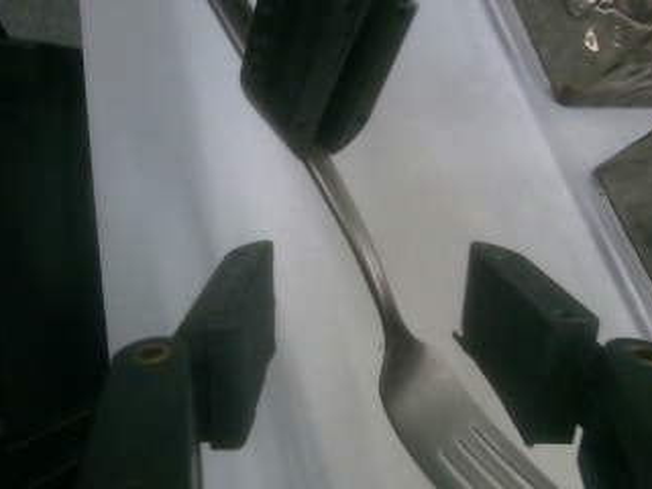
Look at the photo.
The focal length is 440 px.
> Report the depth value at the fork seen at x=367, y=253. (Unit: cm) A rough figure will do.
11 cm from the camera.
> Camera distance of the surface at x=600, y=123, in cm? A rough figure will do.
Somewhere near 28 cm.
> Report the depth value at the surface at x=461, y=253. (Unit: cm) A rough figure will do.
21 cm, roughly.
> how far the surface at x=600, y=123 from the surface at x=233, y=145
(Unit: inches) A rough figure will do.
Looks like 9 in.
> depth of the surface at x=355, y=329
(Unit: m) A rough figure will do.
Roughly 0.18 m.
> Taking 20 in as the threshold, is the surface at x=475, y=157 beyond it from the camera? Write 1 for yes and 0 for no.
0
